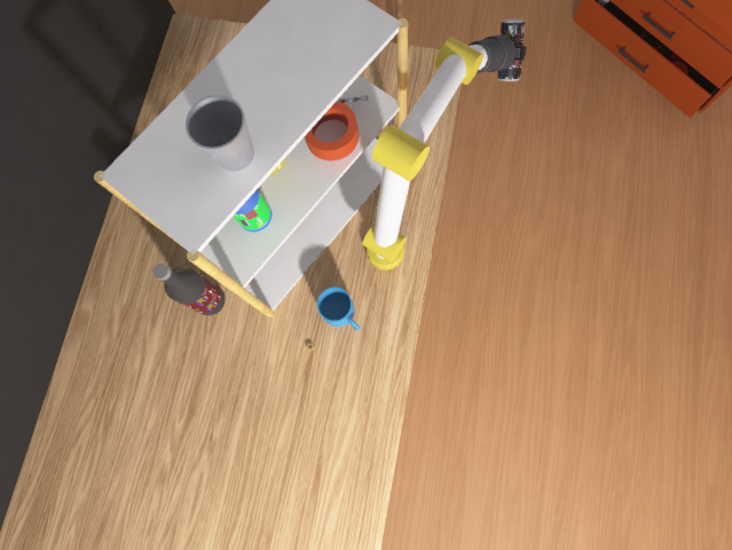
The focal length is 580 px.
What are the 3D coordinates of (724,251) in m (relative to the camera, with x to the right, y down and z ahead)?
(1.317, -0.088, 2.123)

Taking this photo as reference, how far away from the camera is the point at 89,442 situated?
1.34m

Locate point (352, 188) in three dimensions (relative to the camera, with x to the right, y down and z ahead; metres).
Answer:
(-0.034, -0.217, 1.432)

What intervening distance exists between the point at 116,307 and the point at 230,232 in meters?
0.46

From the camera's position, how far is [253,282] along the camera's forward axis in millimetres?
1391

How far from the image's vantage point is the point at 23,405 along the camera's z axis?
1.29 meters

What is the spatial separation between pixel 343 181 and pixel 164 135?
588 millimetres

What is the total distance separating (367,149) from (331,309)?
419mm

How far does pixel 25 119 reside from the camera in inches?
44.21

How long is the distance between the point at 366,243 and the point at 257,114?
460 millimetres

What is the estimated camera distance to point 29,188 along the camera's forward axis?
1.17 meters

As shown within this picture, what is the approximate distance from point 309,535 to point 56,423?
642 mm

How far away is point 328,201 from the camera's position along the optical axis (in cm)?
142.8

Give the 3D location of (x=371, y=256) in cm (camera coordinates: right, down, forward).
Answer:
(1.4, -4.6, 136.4)

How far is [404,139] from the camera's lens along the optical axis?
95.6cm

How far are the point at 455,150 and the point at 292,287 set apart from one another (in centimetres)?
115.9

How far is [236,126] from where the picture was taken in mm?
869

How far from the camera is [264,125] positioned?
0.91m
